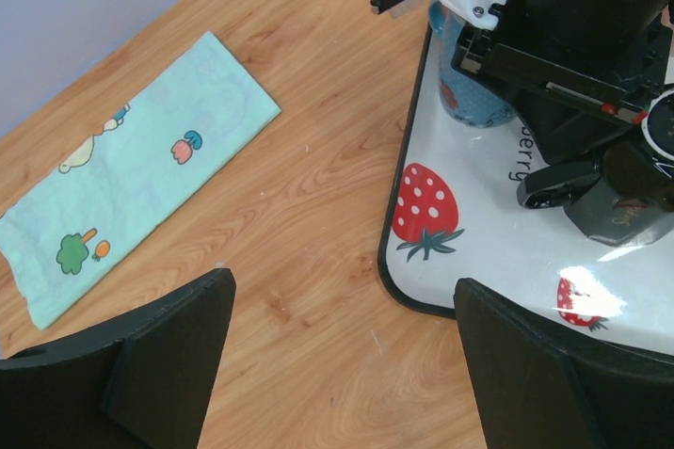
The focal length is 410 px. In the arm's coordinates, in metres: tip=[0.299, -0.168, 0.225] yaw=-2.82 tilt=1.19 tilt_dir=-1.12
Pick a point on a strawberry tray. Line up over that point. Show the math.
Strawberry tray: pixel (644, 296)
Going straight down, the gripper lands at: (416, 324)
Offset right in the image ≈ 0.168 m
Offset up in the image ≈ 0.019 m
Image right, in the arm's axes = (cos(yaw), sin(yaw)) = (cos(-2.82), sin(-2.82)) = (-0.949, -0.316)
Image up, in the arm's axes = (-sin(yaw), cos(yaw)) = (0.316, -0.949)
Move = offset right × image right + offset up × image up = 0.168 × (-0.949, -0.316) + 0.019 × (0.316, -0.949) = (-0.153, -0.071) m
Goal = tip + move = (0.299, -0.168) + (-0.153, -0.071) = (0.146, -0.239) m
Length of the move = √((-0.153)² + (-0.071)²) = 0.169 m
Lined up already (within 0.02 m)? 0.169 ≥ 0.02, so no
